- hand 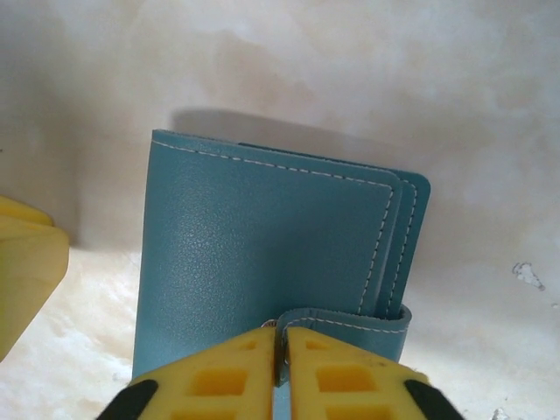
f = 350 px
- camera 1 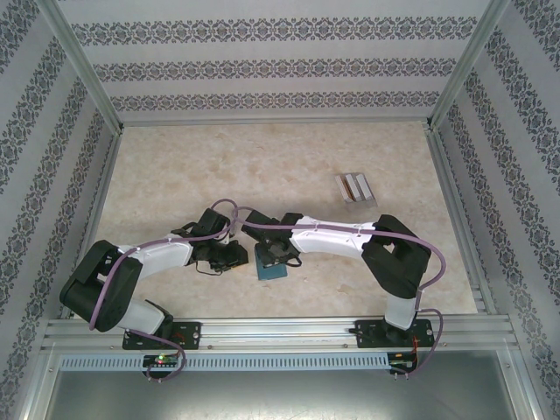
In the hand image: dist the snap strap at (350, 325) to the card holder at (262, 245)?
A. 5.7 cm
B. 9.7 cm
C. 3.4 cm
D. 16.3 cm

C

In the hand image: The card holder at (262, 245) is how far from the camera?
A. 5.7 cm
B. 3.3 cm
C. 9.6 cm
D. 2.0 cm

C

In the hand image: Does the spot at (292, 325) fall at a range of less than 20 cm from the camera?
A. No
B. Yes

B

